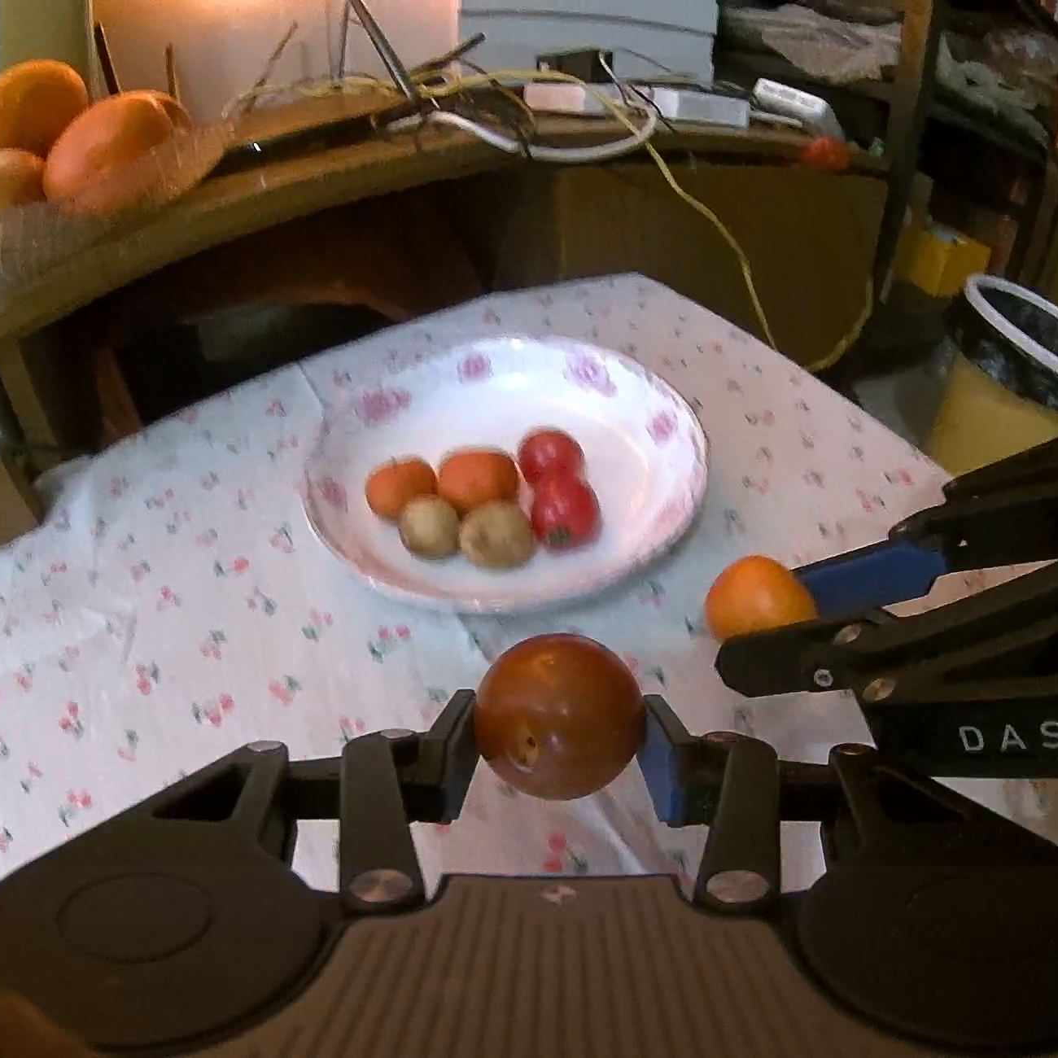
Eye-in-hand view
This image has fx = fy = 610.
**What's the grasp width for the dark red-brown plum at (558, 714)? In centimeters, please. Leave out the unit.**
3.9

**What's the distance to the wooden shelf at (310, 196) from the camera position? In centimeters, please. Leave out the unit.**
29.4

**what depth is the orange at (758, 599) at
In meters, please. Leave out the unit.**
0.166

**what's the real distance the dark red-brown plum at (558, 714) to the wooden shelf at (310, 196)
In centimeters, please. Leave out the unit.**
33.8

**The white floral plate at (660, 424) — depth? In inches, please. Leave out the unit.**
11.3

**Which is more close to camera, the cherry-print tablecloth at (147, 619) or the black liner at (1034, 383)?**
cherry-print tablecloth

